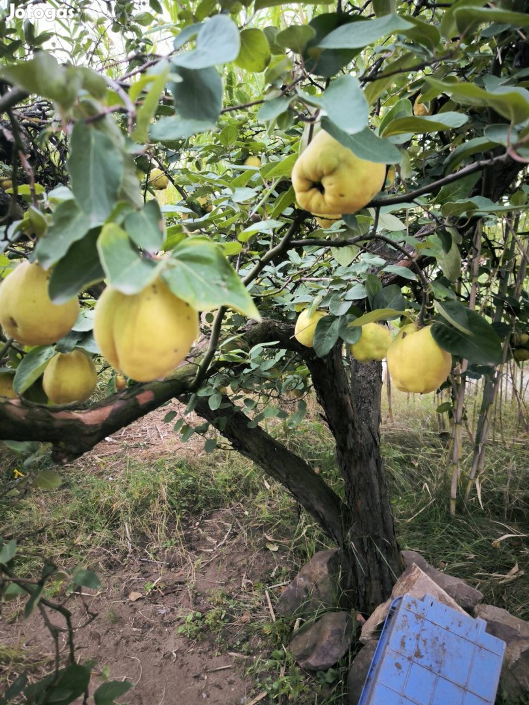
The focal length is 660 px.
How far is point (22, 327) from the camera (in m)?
0.667
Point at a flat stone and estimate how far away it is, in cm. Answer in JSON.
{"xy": [413, 589], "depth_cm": 165.2}
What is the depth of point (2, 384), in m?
0.933
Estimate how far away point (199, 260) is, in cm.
56.0
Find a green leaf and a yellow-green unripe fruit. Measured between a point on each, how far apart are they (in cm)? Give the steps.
Green leaf: at (95, 170), depth ≈ 52.1 cm
Yellow-green unripe fruit: at (144, 331), depth ≈ 56.0 cm
Gap in the image plane ≈ 13.0 cm
Depth gap = 56.0 - 52.1 = 3.9 cm
Distance = sqrt(gap in the image plane^2 + depth gap^2) = sqrt(13.0^2 + 3.9^2) = 13.6 cm
